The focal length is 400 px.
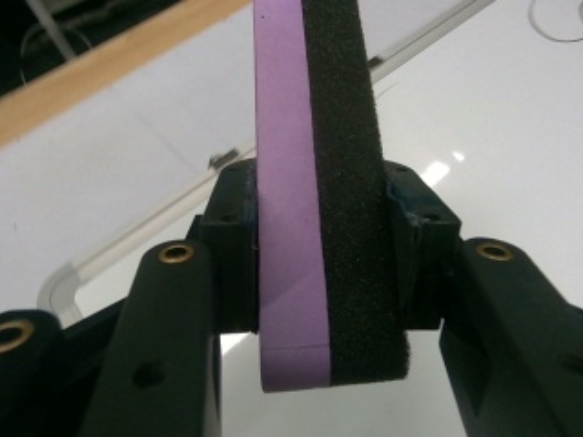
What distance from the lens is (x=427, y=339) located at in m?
0.175

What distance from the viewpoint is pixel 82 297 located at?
205mm

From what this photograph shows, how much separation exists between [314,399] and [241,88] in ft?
0.730

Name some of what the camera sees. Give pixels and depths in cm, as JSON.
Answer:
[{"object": "eraser", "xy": [323, 182], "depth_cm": 9.6}]

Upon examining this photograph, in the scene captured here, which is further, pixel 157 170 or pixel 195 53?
pixel 195 53

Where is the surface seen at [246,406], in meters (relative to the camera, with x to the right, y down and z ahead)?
(-0.019, 0.081, 0.169)

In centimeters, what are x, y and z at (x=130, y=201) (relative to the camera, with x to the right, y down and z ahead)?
(-10.1, -1.1, 24.9)

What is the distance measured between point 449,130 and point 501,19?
0.125 metres

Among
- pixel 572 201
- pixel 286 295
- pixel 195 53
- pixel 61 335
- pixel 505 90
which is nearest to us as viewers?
pixel 61 335

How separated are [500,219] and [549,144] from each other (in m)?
0.064

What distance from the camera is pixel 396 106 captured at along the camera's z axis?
25.7 centimetres

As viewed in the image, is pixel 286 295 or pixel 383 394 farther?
pixel 383 394

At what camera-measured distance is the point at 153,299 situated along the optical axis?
0.065 meters

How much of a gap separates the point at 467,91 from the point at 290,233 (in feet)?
0.718

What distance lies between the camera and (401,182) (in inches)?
3.77

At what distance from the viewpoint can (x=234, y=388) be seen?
0.568 ft

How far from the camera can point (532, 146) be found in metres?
0.226

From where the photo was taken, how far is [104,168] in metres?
0.268
